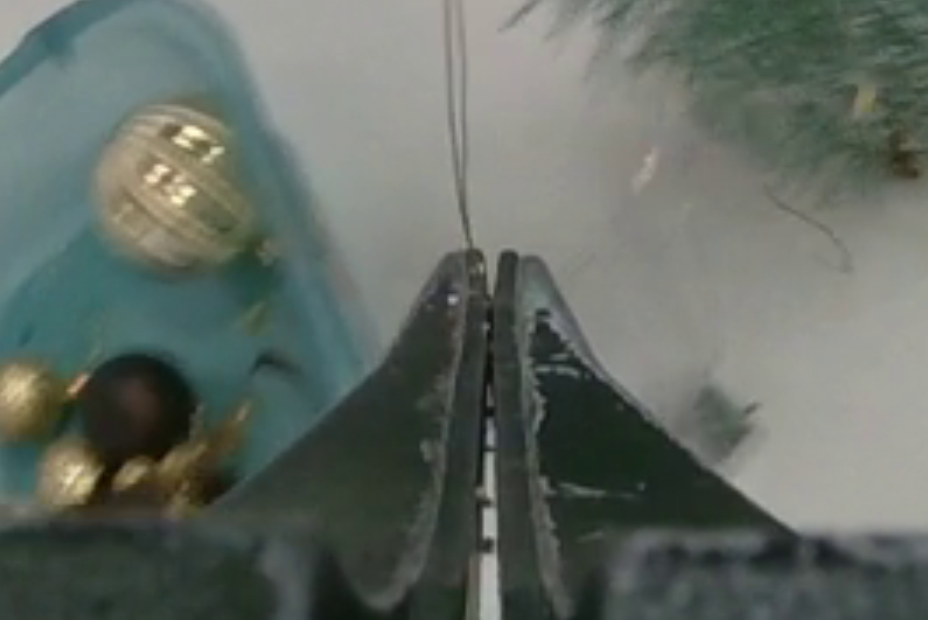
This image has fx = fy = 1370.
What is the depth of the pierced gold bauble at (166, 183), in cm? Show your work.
Physical span ≈ 6.4 cm
Opposite edges: (147, 110), (189, 269)
Span in the image = √((189 − 147)² + (269 − 110)²) = 164 px
Depth = focal length × physical span / span in the image = 1370 × 6.4 / 164 = 53.5 cm
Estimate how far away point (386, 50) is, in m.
0.587
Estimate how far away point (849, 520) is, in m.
0.432
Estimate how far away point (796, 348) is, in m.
0.459
